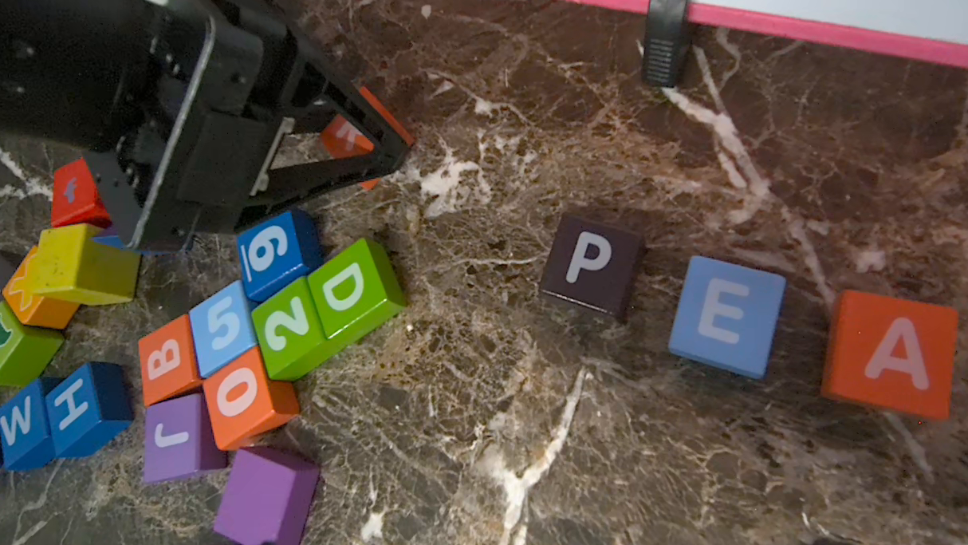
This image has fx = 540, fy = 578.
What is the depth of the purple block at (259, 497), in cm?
20.7
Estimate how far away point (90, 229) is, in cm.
25.1
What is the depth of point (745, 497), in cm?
17.1
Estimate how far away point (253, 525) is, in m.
0.203
